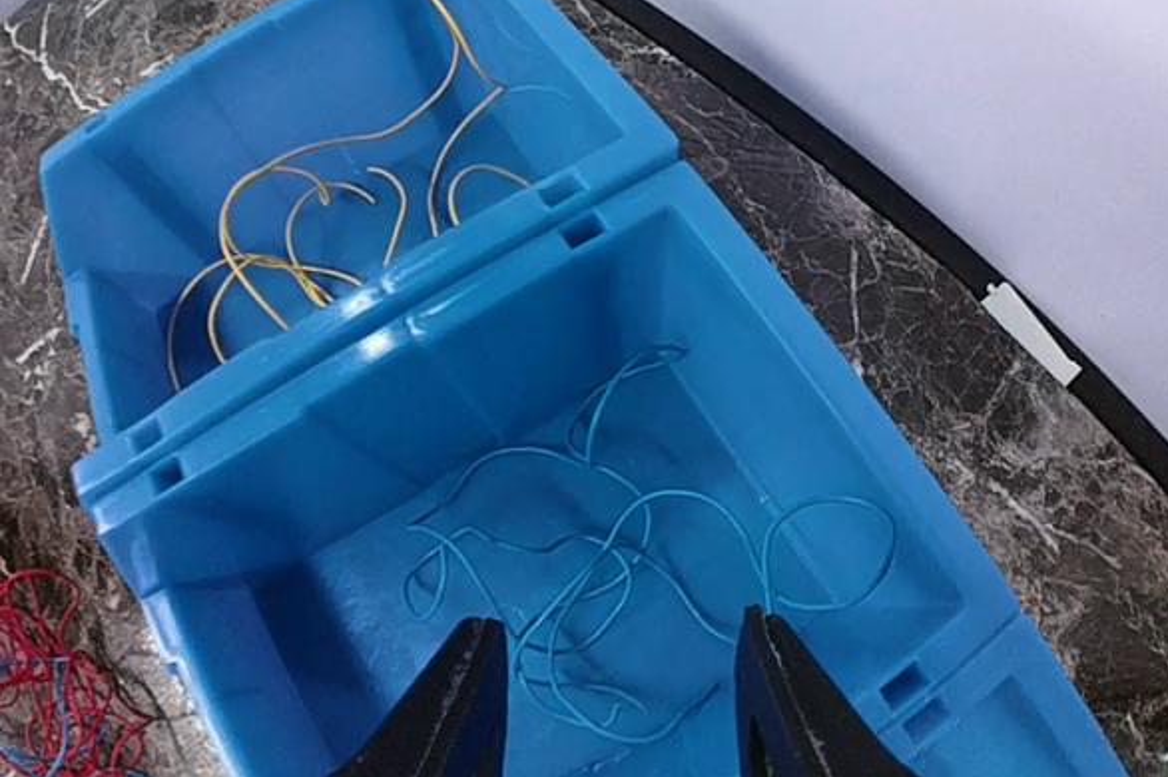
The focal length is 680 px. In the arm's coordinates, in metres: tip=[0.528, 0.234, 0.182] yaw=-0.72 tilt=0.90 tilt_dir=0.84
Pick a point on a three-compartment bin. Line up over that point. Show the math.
Three-compartment bin: at (405, 465)
Spot straight below the gripper: (620, 627)
Error right in the picture ≈ -0.076 m
Error up in the picture ≈ 0.055 m
Picture right, in the arm's axes = (cos(yaw), sin(yaw)) = (cos(-0.72), sin(-0.72)) = (0.752, -0.659)
Picture up, in the arm's axes = (-sin(yaw), cos(yaw)) = (0.659, 0.752)
Move = error right × picture right + error up × picture up = -0.076 × (0.752, -0.659) + 0.055 × (0.659, 0.752) = (-0.021, 0.091) m
New position = tip + move = (0.528, 0.234) + (-0.021, 0.091) = (0.507, 0.325) m
Length of the move = √((-0.021)² + 0.091²) = 0.093 m
Lined up before moving (within 0.02 m)? 0.093 ≥ 0.02, so no
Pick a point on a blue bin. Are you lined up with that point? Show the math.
Blue bin: at (264, 544)
Spot straight below the gripper: (620, 627)
Error right in the picture ≈ -0.129 m
Error up in the picture ≈ 0.021 m
Picture right, in the arm's axes = (cos(yaw), sin(yaw)) = (cos(-0.72), sin(-0.72)) = (0.752, -0.659)
Picture up, in the arm's axes = (-sin(yaw), cos(yaw)) = (0.659, 0.752)
Move = error right × picture right + error up × picture up = -0.129 × (0.752, -0.659) + 0.021 × (0.659, 0.752) = (-0.083, 0.101) m
New position = tip + move = (0.528, 0.234) + (-0.083, 0.101) = (0.445, 0.335) m
Length of the move = √((-0.083)² + 0.101²) = 0.131 m
Lined up (within 0.02 m)? 0.131 ≥ 0.02, so no
